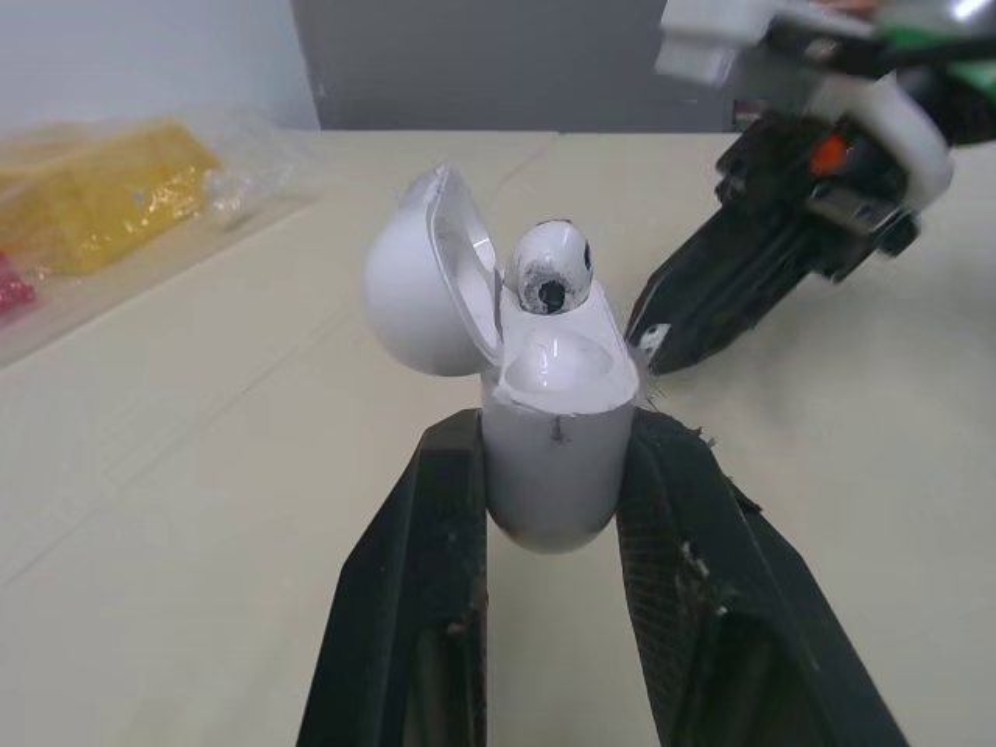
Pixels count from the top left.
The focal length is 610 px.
Prompt: Judging by the image, how wide do you think the earbud @ (x=548, y=276) is in millimetres?
Response: approx. 11 mm

